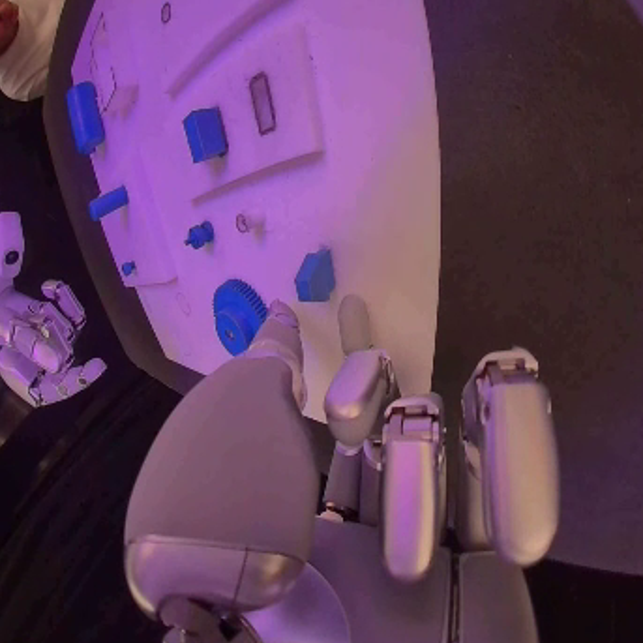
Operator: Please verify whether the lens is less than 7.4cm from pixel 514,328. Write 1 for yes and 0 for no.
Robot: 0
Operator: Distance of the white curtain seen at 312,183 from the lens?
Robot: not found
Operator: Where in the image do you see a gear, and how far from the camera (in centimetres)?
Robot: 242,314, 20.0cm
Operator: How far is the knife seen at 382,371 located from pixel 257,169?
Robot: not in this picture
